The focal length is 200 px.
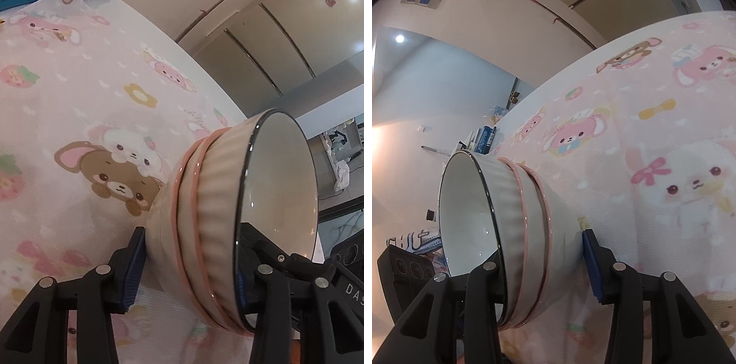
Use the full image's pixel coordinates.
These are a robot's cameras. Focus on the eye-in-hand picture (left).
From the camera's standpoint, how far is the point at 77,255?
9.5cm

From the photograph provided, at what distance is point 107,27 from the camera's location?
176mm

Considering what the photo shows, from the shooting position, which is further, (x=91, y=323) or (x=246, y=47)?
(x=246, y=47)

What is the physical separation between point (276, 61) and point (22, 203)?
1165 millimetres

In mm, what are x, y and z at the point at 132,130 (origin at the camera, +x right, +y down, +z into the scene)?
(-40, -42, 154)

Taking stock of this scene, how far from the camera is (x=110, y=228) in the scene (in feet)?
0.38

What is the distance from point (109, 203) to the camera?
120 millimetres

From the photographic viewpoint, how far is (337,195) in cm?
168.8

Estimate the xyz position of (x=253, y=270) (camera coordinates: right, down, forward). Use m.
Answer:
(0.028, 0.035, 0.069)

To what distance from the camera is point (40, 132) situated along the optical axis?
0.328 feet

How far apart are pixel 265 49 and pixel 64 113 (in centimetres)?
107.3

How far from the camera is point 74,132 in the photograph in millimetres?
118

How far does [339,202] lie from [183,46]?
2.14 metres

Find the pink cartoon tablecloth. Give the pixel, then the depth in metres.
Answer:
(37, 158), 0.095 metres

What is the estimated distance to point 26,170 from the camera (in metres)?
0.09

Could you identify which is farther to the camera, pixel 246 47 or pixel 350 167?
pixel 350 167

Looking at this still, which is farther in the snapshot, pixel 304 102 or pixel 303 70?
pixel 304 102

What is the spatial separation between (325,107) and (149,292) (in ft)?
4.81
